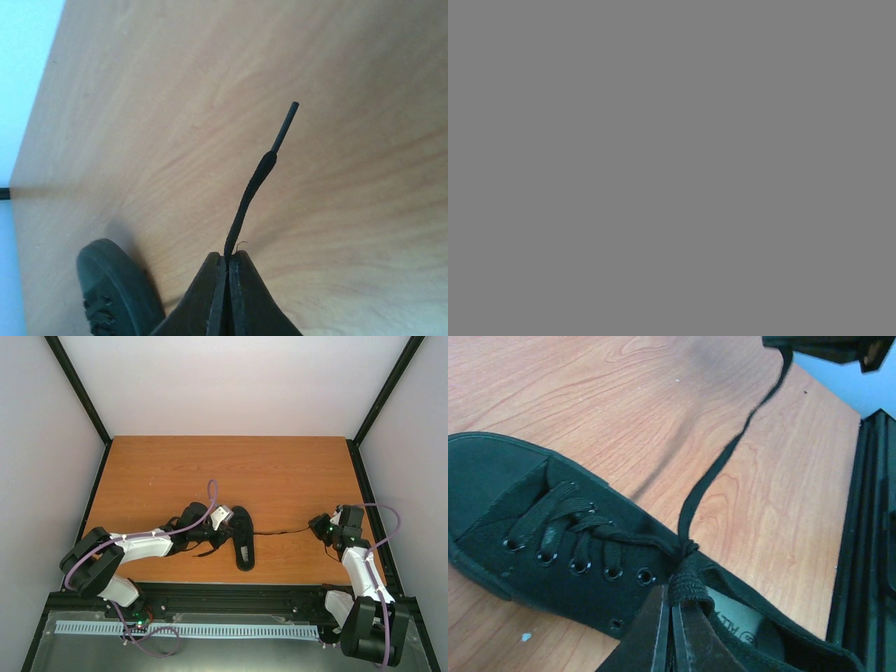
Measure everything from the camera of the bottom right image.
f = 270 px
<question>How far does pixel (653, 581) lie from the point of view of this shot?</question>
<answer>5.3in</answer>
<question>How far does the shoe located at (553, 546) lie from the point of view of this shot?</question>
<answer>5.2in</answer>
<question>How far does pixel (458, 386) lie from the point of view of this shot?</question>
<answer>8.2in</answer>
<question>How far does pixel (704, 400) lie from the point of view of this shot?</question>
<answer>12.6in</answer>
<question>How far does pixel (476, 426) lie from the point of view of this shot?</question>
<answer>7.8in</answer>
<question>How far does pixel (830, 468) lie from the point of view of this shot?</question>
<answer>14.0in</answer>
